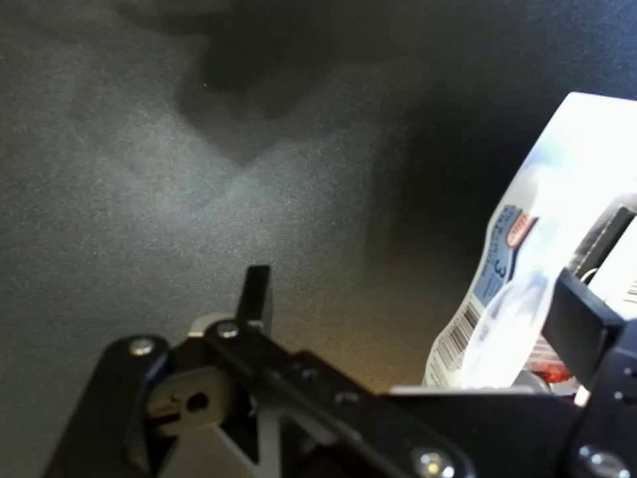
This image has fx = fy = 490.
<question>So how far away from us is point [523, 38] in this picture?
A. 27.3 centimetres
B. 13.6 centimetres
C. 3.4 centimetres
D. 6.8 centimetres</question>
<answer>A</answer>
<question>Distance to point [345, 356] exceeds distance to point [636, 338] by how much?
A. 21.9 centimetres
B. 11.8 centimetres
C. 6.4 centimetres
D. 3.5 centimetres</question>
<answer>A</answer>
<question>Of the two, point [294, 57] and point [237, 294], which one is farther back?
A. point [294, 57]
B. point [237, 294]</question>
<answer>B</answer>
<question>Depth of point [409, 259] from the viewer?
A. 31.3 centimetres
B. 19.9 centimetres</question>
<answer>A</answer>
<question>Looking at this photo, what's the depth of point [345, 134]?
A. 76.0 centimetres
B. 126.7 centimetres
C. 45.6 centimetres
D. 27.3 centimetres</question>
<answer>D</answer>
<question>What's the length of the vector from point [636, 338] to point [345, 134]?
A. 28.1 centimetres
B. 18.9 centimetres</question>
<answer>B</answer>
